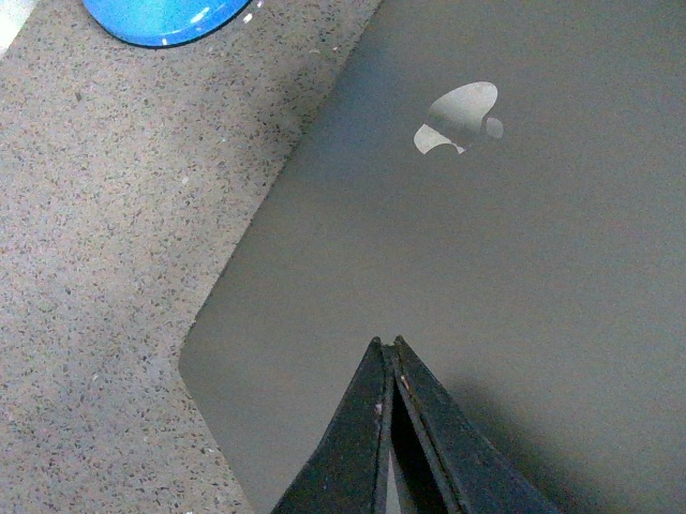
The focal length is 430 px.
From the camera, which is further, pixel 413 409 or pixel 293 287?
pixel 293 287

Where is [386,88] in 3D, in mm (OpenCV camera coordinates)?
(24, -94, 229)

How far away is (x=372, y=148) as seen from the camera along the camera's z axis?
22.2 centimetres

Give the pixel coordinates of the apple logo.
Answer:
(462,115)

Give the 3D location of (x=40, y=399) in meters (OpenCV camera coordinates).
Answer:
(-0.170, 0.077, 0.239)

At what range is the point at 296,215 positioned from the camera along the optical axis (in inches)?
8.83

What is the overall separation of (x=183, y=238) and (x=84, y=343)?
0.270ft

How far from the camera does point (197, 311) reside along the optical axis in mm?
230

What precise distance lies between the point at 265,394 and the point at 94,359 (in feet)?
0.34

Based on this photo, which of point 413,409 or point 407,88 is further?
point 407,88

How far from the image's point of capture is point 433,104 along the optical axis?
8.61 inches

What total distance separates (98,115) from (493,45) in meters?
0.24

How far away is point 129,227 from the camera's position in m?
0.25

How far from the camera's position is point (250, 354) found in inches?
8.42

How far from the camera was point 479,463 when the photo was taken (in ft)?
0.21

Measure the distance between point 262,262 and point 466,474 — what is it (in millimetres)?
174

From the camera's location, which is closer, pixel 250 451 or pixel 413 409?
pixel 413 409

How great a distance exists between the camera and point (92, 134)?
267 mm
